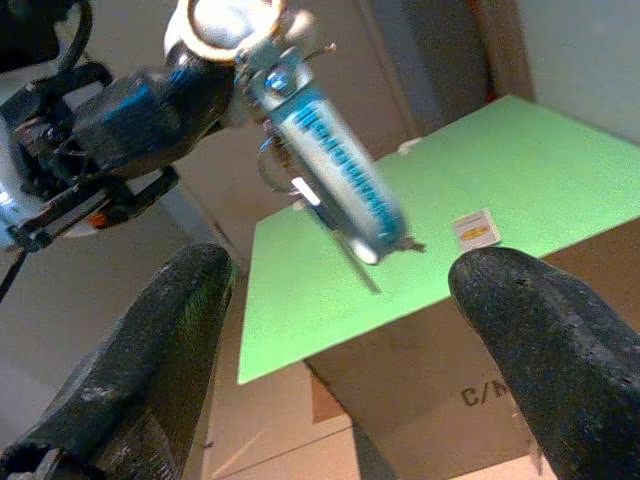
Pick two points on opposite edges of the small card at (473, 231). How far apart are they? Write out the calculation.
Real size ≈ 5.2 cm
Edges: (458, 238), (494, 224)
Apparent size = sqrt((494 - 458)^2 + (238 - 224)^2) = 39 px
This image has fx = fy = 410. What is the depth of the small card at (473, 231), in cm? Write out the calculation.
Depth = focal length * real size / apparent size = 410 * 5.2 / 39 = 54.7 cm
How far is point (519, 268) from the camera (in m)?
0.081
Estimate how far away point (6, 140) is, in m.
0.162
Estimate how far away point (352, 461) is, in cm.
90.5
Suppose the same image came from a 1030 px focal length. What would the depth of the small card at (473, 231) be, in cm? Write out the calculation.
Depth = focal length * real size / apparent size = 1030 * 5.2 / 39 = 137.3 cm
